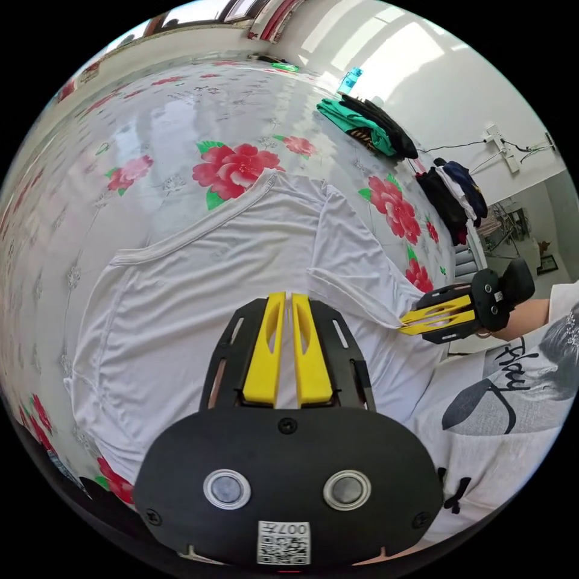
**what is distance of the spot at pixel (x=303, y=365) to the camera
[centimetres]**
It's about 7.3 centimetres away.

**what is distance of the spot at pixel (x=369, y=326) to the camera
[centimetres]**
It's about 21.4 centimetres away.

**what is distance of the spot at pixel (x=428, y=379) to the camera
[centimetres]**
It's about 25.7 centimetres away.

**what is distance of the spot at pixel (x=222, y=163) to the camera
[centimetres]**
It's about 18.9 centimetres away.

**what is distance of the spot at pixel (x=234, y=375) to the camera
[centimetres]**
It's about 6.6 centimetres away.

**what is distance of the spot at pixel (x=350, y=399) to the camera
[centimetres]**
It's about 5.8 centimetres away.

